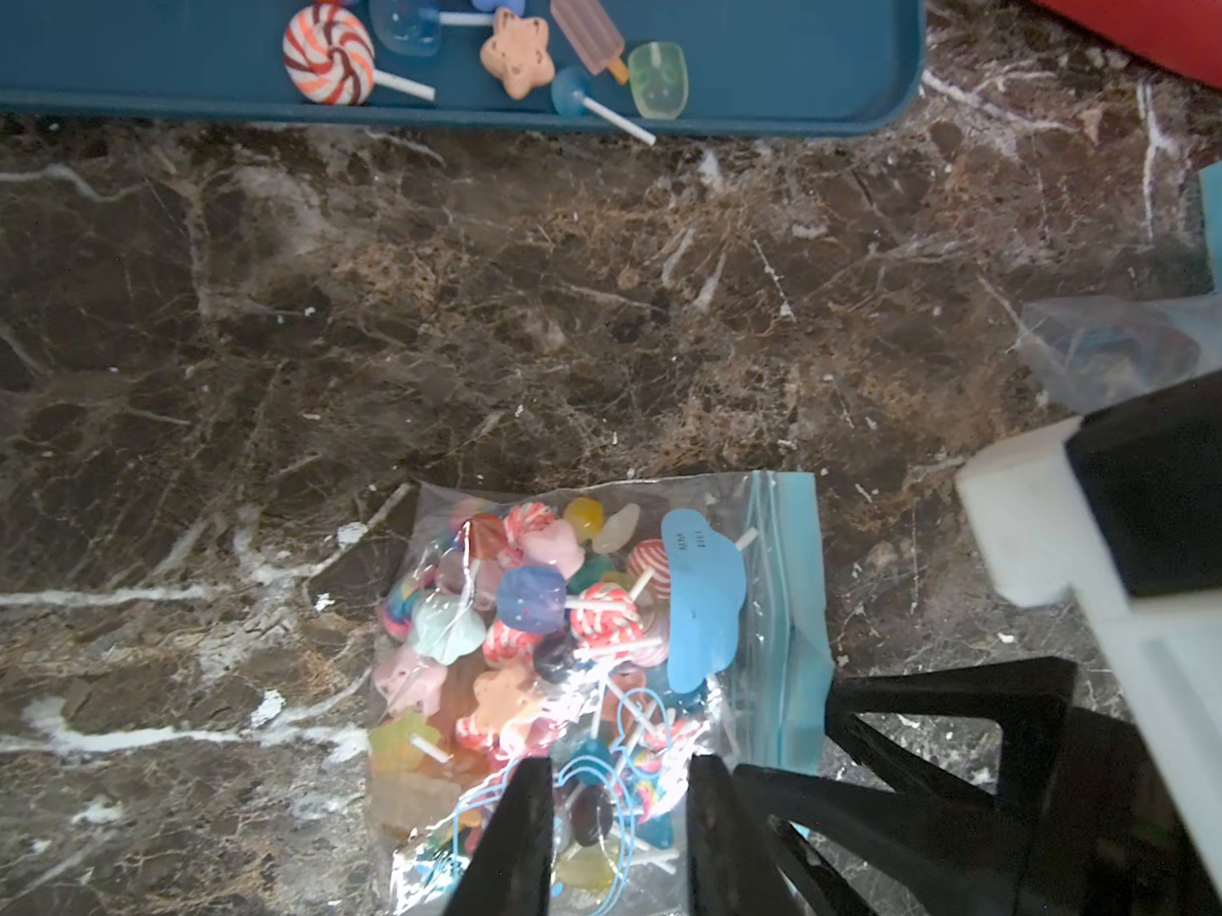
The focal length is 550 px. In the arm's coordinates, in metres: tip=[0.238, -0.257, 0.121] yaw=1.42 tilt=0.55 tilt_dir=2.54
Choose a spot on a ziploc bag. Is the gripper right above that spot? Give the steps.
Ziploc bag: pixel (506, 676)
Where the gripper would land: (550, 655)
Gap right in the image: about -0.013 m
Gap up in the image: about -0.005 m
Image right, in the arm's axes = (cos(yaw), sin(yaw)) = (cos(1.42), sin(1.42)) = (0.150, 0.989)
Image up, in the arm's axes = (-sin(yaw), cos(yaw)) = (-0.989, 0.150)
Move = gap right * image right + gap up * image up = -0.013 * (0.150, 0.989) + (-0.005) * (-0.989, 0.150) = (0.003, -0.014) m
Target = tip + move = (0.238, -0.257) + (0.003, -0.014) = (0.241, -0.271) m
Distance to move = sqrt(0.003^2 + (-0.014)^2) = 0.014 m
Lined up (within 0.02 m)? 0.014 < 0.02, so yes
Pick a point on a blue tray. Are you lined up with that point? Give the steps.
Blue tray: pixel (807, 56)
Where the gripper would land: (550, 655)
Gap right in the image: about 0.105 m
Gap up in the image: about 0.208 m
Image right, in the arm's axes = (cos(yaw), sin(yaw)) = (cos(1.42), sin(1.42)) = (0.150, 0.989)
Image up, in the arm's axes = (-sin(yaw), cos(yaw)) = (-0.989, 0.150)
Move = gap right * image right + gap up * image up = 0.105 * (0.150, 0.989) + 0.208 * (-0.989, 0.150) = (-0.190, 0.135) m
Target = tip + move = (0.238, -0.257) + (-0.190, 0.135) = (0.048, -0.122) m
Distance to move = sqrt((-0.190)^2 + 0.135^2) = 0.233 m
Lined up (within 0.02 m)? 0.233 >= 0.02, so no
